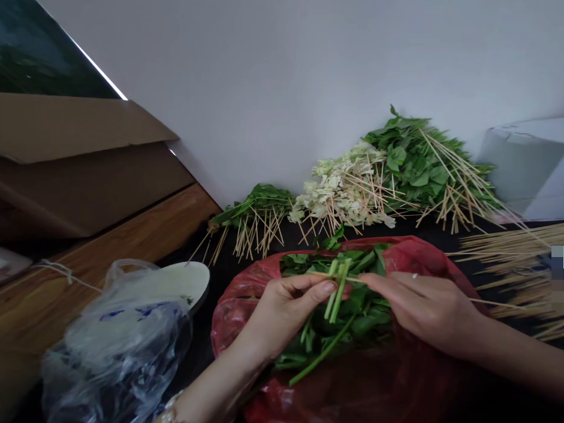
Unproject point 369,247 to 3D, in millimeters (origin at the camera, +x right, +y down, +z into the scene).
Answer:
(164, 90, 325)

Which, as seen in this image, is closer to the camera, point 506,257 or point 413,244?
point 413,244

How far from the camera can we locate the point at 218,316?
0.270 meters

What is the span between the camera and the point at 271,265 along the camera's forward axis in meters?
0.308

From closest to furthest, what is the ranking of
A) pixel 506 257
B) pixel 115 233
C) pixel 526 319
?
pixel 526 319
pixel 506 257
pixel 115 233

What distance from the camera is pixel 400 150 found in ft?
1.280

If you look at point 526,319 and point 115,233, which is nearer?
point 526,319

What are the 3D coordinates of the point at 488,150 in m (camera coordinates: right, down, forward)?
(0.552, -0.219, 0.412)

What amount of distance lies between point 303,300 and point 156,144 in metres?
0.723

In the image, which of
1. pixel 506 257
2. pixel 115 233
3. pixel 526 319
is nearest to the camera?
pixel 526 319

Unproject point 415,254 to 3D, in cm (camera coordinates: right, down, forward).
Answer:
(19.1, 8.3, 23.8)

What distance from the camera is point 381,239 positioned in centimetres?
30.1

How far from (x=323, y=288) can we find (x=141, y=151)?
0.669m

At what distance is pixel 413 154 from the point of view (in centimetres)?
41.7

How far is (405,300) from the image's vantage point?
149mm

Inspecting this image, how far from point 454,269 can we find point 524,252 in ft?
0.740

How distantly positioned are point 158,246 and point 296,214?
15.58 inches

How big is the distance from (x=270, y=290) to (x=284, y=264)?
0.121m

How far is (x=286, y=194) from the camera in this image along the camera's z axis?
0.624 metres

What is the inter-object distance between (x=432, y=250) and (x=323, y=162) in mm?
407

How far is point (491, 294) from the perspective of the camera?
0.233 m

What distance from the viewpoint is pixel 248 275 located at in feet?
1.046
